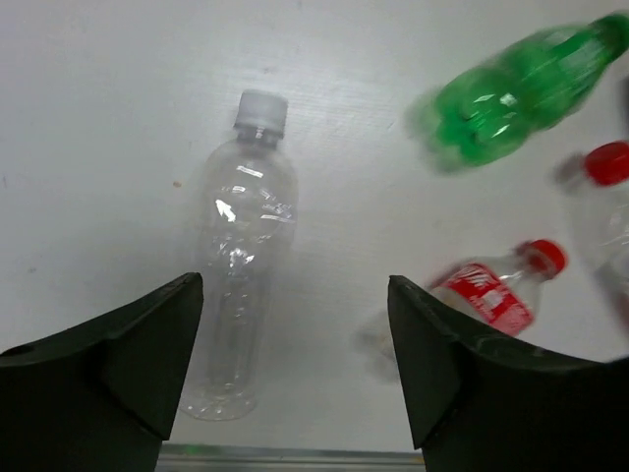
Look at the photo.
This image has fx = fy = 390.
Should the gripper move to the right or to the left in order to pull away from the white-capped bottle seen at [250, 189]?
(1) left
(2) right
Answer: 2
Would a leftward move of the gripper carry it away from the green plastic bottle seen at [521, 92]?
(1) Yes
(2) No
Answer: 1
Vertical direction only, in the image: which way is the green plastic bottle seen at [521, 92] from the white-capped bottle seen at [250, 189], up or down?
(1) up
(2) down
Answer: 1
